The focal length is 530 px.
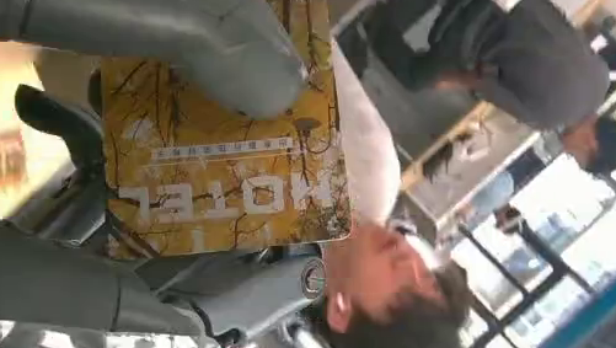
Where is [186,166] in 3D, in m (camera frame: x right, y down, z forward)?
(-0.028, -0.002, 0.120)

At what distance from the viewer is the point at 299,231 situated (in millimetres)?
123

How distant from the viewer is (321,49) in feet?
0.41

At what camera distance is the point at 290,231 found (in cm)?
12.3

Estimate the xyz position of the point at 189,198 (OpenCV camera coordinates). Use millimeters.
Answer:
(-27, 6, 120)

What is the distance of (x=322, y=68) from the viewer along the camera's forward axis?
124mm

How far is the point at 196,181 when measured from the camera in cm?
12.1

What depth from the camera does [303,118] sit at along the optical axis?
0.404 feet

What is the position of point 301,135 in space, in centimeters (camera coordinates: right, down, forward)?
(-0.2, -0.9, 12.3)

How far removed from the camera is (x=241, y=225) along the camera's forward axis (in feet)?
0.40

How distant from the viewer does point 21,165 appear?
65.2 cm

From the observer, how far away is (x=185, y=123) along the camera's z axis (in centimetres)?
12.1
